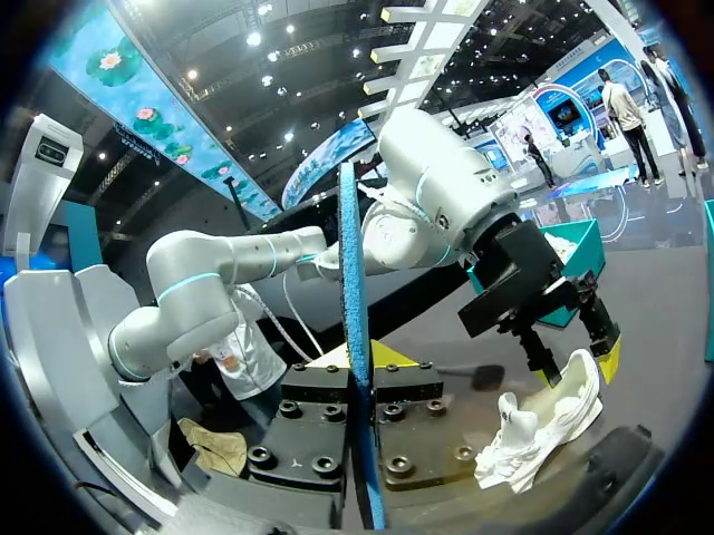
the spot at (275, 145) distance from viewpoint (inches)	232
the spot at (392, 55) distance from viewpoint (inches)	180
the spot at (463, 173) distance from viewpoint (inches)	8
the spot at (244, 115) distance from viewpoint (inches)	178
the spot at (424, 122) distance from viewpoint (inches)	10
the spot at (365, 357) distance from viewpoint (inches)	4
